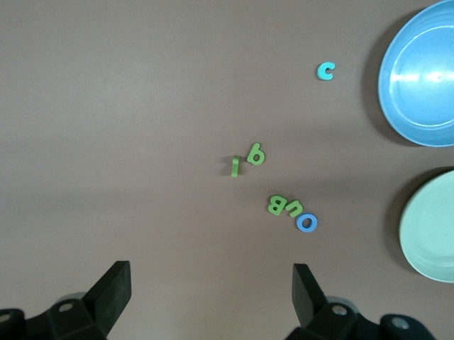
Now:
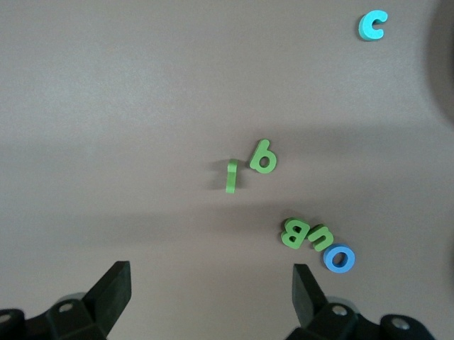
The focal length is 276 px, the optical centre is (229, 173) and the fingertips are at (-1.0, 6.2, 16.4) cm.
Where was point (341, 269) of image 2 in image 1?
[308, 229]
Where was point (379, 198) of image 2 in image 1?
[334, 182]
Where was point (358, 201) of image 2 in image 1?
[319, 184]
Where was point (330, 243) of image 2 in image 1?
[300, 211]
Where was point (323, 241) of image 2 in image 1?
[295, 210]
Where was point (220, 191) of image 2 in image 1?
[227, 176]
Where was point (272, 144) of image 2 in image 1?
[261, 146]
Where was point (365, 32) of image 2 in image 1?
[321, 75]
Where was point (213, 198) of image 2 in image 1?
[223, 181]
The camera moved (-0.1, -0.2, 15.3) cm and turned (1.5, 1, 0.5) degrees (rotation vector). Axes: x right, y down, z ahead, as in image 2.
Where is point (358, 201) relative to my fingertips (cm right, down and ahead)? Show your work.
Match in image 1: (319, 184)
Lens distortion: small
Corrected for the turn = (319, 184) rotated by (-1.5, -1, -0.5) degrees = (314, 190)
Shift in x = 314 - 358 = -44 px
Pixels from centre = 314 - 229 = 85 px
Depth = (focal length × move right - pixels from centre × move ahead) / shift = (276 × (-0.1) - 85 × 15.3) / (-44) = (-27.6 - 1300.5) / (-44) = -1328.1 / (-44) = 30.2 cm
Right of the camera ≈ 14.3 cm
Down from the camera ≈ 3.1 cm
From the fingertips = (right, down, depth) - fingertips = (14.3, 3.1, 30.2) - (-1.0, 6.2, 16.4) = (15.3, -3.1, 13.8) cm
Between the fingers? no
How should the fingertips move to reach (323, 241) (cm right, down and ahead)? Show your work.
Match in image 1: (295, 210)
Lens distortion: small
Corrected for the turn = (295, 210) rotated by (-1.5, -1, -0.5) degrees = (291, 217)
Shift in x = 291 - 323 = -32 px
Pixels from centre = 291 - 229 = 62 px
Depth = (focal length × move right - pixels from centre × move ahead) / shift = (276 × (-0.1) - 62 × 15.3) / (-32) = (-27.6 - 948.6) / (-32) = -976.2 / (-32) = 30.5 cm
Right of the camera = (x - centre x) × depth / focal length = (323 - 229) × 30.5 / 276 = 10.4 cm
Down from the camera = (y - centre y) × depth / focal length = (241 - 173) × 30.5 / 276 = 7.5 cm
From the fingertips = (right, down, depth) - fingertips = (10.4, 7.5, 30.5) - (-1.0, 6.2, 16.4) = (11.4, 1.3, 14.1) cm
Between the fingers? no
